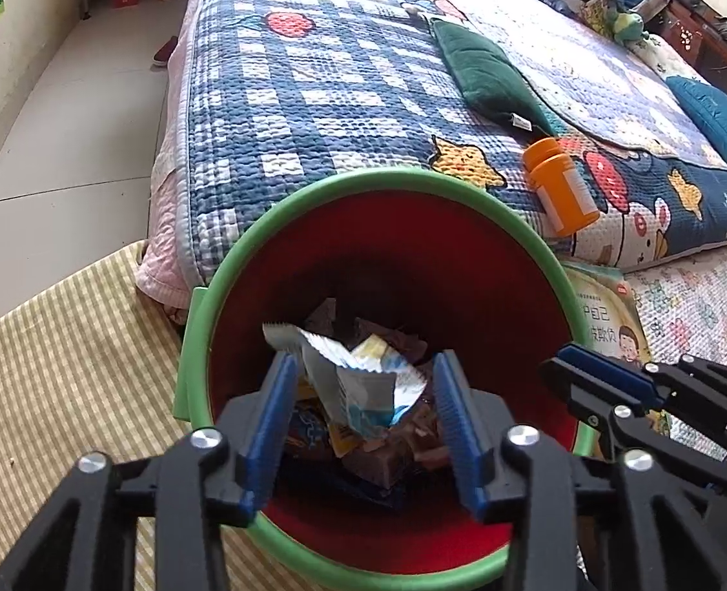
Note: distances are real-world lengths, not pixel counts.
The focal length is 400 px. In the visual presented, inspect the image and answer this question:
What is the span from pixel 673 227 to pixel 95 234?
123.7cm

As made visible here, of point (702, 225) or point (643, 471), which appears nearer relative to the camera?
point (643, 471)

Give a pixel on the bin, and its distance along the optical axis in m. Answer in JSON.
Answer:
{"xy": [307, 199], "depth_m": 0.219}

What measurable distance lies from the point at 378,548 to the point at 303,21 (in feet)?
2.170

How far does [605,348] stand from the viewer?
41.5 centimetres

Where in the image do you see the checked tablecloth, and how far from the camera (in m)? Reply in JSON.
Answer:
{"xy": [48, 374], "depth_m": 0.238}

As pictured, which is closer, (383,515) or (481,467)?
(481,467)

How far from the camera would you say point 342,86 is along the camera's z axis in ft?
1.398

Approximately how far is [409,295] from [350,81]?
11.02 inches

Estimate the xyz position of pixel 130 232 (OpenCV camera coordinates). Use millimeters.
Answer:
(-547, -138, 809)

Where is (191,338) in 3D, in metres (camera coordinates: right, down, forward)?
(-0.087, 0.023, 0.187)

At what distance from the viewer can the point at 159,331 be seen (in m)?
0.282

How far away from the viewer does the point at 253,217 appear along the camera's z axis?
0.291m

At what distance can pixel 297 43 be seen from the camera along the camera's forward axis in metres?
0.469

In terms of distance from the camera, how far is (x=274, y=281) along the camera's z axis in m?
0.264

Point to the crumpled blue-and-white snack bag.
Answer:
[365,380]

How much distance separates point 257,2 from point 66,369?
619 millimetres

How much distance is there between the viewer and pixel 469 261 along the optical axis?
11.52 inches

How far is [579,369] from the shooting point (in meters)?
0.167

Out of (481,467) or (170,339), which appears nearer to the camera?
(481,467)
